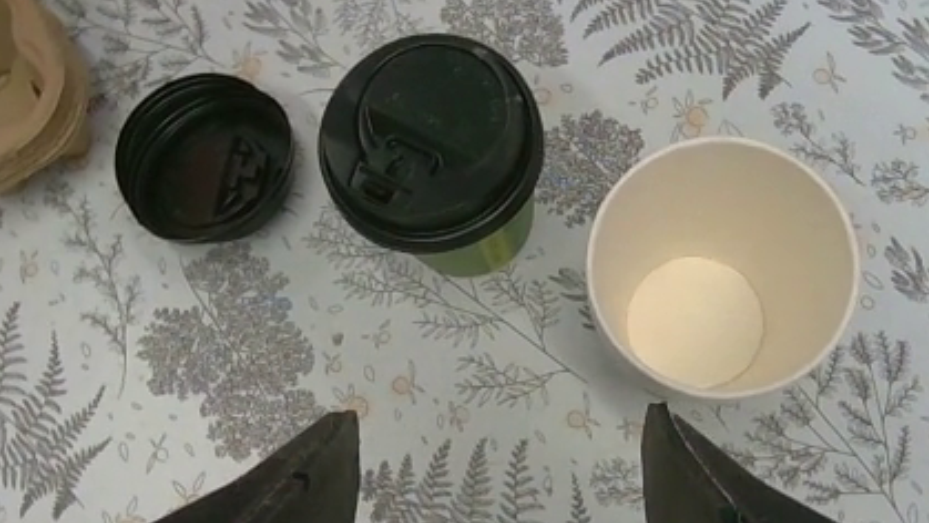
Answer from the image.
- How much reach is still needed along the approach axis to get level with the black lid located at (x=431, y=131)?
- 189 mm.
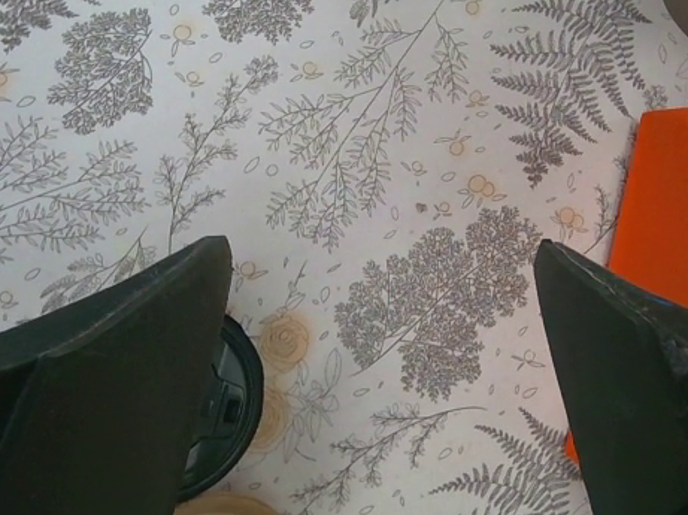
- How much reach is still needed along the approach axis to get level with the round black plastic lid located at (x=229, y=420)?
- 13 mm.
